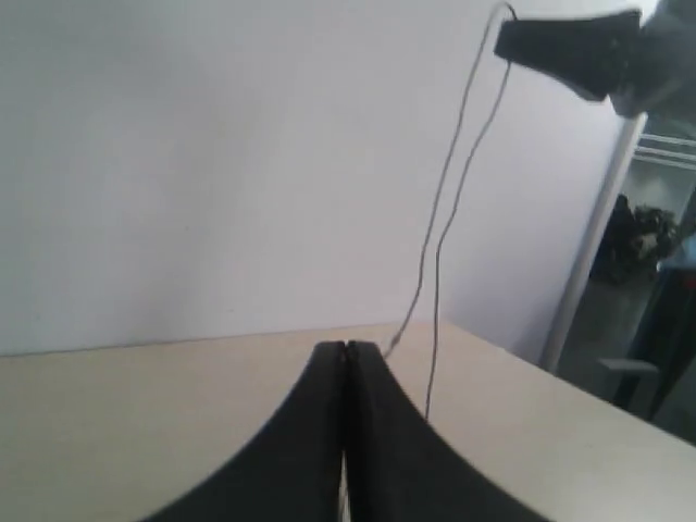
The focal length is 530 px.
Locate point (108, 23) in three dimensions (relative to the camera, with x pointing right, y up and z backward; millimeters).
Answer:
(-240, 214, -543)

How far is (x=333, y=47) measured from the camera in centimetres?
73.1

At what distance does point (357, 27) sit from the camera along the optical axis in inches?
29.27

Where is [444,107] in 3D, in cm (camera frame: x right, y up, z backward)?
(16.3, 21.7, -89.8)

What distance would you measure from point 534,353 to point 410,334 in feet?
1.788

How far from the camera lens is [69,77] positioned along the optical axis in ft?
1.771

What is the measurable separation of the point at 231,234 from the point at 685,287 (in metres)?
2.003

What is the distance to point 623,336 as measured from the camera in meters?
3.045

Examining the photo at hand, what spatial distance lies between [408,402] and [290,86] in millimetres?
663

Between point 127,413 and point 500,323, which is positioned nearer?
point 127,413

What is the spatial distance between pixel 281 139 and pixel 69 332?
0.351 metres

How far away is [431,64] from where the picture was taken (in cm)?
85.1

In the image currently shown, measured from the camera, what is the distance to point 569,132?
1153mm

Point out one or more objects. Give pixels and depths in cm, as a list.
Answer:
- white post (593, 239): 135.0 cm

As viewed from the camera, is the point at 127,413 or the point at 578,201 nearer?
the point at 127,413

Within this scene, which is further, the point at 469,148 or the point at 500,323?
the point at 500,323

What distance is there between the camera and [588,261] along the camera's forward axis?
4.462 ft

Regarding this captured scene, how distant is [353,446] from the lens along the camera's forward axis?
93mm
